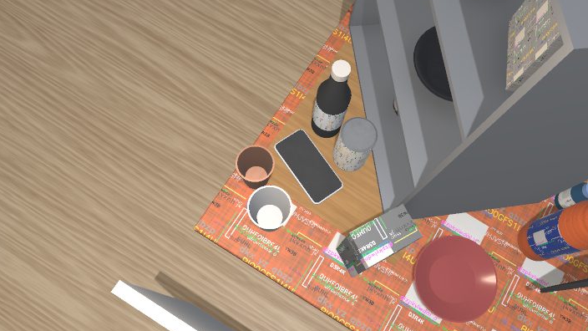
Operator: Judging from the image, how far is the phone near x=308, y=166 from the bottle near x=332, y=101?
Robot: 166 millimetres
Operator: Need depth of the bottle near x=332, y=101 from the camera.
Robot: 875 millimetres
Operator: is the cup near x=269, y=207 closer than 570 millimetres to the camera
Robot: no
